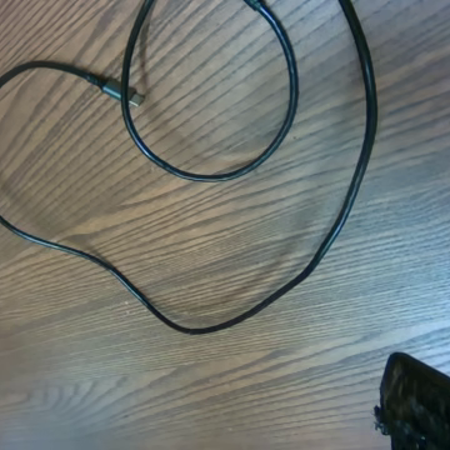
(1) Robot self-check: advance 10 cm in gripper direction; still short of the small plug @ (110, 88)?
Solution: Yes
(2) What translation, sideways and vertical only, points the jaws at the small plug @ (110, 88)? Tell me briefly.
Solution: Just 5.5 cm left and 3.9 cm up.
